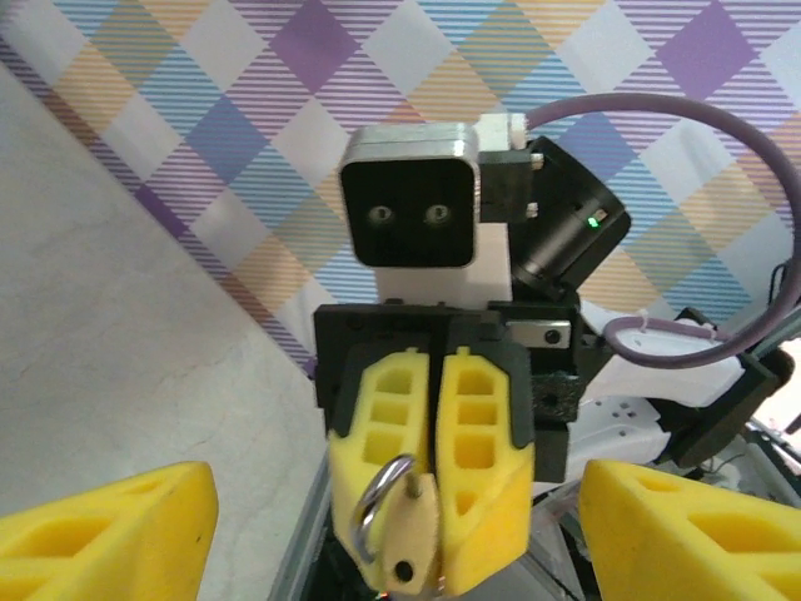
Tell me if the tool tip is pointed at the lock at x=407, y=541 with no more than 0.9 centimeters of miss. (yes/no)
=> No
